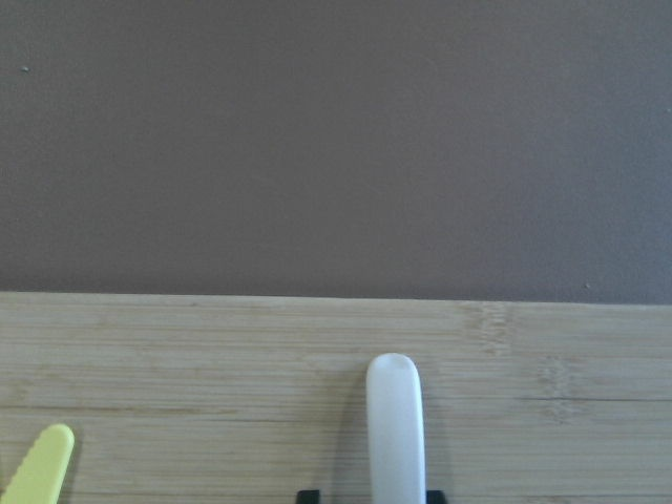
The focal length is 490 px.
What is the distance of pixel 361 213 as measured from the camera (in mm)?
197

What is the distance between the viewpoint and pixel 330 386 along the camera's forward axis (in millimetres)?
164

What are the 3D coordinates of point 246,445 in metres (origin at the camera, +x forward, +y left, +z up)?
(0.158, 0.029, -0.062)

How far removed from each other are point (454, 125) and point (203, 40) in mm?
116

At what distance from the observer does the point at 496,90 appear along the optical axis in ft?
0.71

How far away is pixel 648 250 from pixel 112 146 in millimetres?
224

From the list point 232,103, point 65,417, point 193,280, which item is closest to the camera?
point 65,417

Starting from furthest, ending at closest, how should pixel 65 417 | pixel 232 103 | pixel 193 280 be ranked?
pixel 232 103 > pixel 193 280 > pixel 65 417

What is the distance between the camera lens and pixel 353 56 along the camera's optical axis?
8.55 inches

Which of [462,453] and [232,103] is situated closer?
[462,453]

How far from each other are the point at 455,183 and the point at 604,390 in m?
0.10

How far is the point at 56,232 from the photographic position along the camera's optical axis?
188mm

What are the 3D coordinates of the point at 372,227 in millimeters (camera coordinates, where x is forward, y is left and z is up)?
(196, -14, 11)

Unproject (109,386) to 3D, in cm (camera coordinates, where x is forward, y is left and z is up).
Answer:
(16.0, 7.4, -4.3)

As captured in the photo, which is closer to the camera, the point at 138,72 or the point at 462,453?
the point at 462,453

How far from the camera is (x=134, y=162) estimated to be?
0.648ft

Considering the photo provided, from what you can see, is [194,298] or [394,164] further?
[394,164]

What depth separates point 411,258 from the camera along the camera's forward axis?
0.19 meters

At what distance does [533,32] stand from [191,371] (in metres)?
0.21

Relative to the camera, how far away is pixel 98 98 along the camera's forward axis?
0.20 meters

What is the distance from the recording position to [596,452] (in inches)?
6.47

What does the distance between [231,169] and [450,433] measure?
0.13 metres

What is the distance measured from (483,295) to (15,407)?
168 mm
